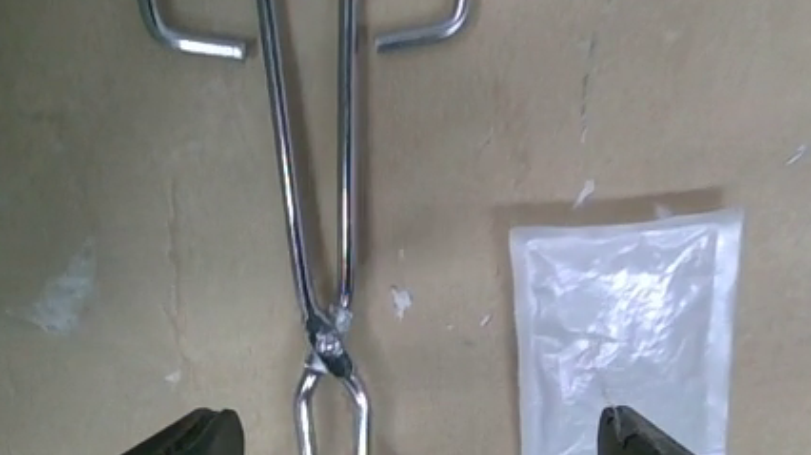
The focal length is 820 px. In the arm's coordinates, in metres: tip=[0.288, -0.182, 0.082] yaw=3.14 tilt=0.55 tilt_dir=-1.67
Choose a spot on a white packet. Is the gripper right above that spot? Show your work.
White packet: at (627, 364)
Where the gripper would land: (414, 307)
Offset right in the picture ≈ 0.056 m
Offset up in the picture ≈ -0.016 m
Picture right, in the arm's axes = (cos(yaw), sin(yaw)) = (cos(3.14), sin(3.14)) = (-1.000, 0.002)
Picture up, in the arm's axes = (-sin(yaw), cos(yaw)) = (-0.002, -1.000)
Move = offset right × picture right + offset up × picture up = 0.056 × (-1.000, 0.002) + (-0.016) × (-0.002, -1.000) = (-0.056, 0.016) m
Goal = tip + move = (0.288, -0.182) + (-0.056, 0.016) = (0.232, -0.166) m
Distance to move = √((-0.056)² + 0.016²) = 0.058 m
Lined up (within 0.02 m)? 0.058 ≥ 0.02, so no
